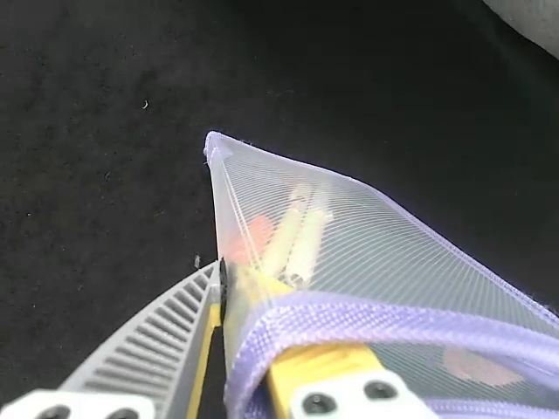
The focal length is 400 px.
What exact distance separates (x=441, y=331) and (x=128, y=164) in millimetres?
227

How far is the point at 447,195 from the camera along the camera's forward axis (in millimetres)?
318

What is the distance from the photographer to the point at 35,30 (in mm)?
270

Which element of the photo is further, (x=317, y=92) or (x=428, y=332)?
(x=317, y=92)

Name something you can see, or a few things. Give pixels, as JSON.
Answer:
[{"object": "purple mesh pouch", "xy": [349, 253]}]

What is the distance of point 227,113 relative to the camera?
289 mm

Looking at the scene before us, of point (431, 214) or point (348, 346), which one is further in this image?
point (431, 214)

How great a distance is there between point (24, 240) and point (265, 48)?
21.3 centimetres

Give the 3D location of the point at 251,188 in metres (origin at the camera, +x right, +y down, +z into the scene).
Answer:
(-0.011, -0.010, 0.234)

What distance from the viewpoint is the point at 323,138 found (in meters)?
0.303

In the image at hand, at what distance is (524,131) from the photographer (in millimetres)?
343

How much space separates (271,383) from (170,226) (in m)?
0.200

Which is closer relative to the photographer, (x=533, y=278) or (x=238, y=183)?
(x=238, y=183)

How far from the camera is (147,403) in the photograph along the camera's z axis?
7.0 cm

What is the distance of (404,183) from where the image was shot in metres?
0.312

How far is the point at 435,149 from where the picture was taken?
12.65 inches

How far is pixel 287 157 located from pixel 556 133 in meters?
0.248

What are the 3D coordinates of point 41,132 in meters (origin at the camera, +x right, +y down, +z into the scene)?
(-0.150, -0.047, 0.262)
